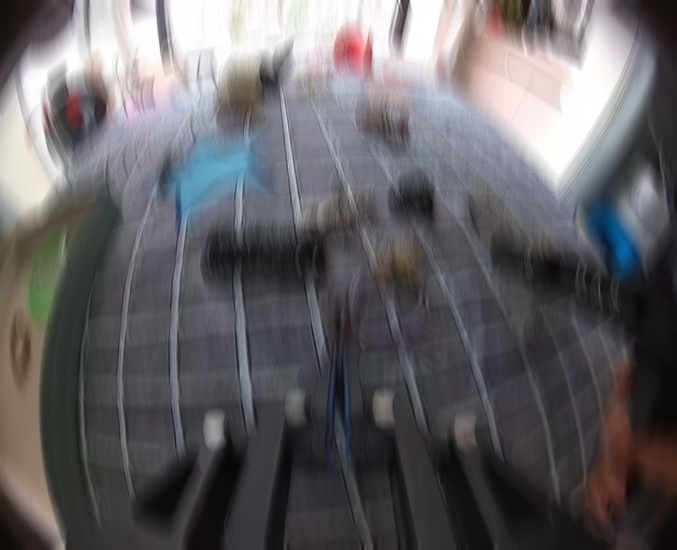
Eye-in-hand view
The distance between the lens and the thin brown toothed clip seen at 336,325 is 142 millimeters.
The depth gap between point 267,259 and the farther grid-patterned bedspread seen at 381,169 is 67 millimeters.
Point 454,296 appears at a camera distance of 159 millimeters.
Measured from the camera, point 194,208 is 177 millimeters away.
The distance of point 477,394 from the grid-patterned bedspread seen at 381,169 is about 197 millimeters.
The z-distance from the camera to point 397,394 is 126 millimeters.
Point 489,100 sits 1211 millimeters from the camera.
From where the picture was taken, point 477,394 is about 128 millimeters away.
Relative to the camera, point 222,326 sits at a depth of 135 millimeters.
